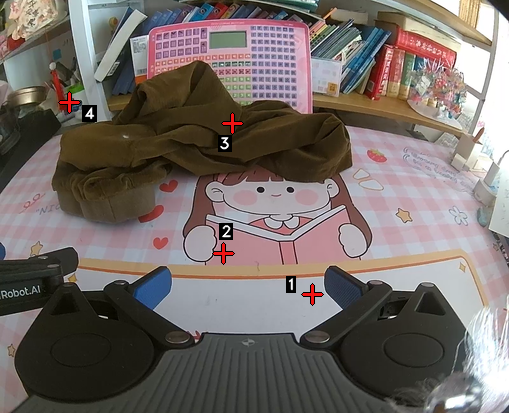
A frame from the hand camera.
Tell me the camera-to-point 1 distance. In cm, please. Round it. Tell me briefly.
About 20 cm.

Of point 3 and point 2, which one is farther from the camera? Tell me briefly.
Point 3 is deeper.

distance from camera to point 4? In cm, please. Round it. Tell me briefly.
I'd say 45 cm.

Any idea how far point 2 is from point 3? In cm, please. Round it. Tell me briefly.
roughly 17 cm

